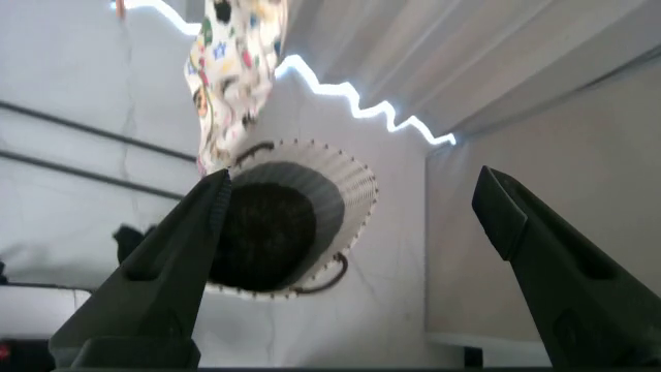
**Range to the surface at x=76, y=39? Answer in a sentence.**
The camera is separated from the surface at x=76, y=39 by 109.0 centimetres.

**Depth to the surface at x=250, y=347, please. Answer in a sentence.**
The range from the camera to the surface at x=250, y=347 is 103.9 centimetres.

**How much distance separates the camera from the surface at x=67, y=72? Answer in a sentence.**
The range from the camera to the surface at x=67, y=72 is 105.5 centimetres.

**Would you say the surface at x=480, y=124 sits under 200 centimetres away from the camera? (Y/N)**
Y

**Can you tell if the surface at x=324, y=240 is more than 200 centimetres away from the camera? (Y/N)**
N

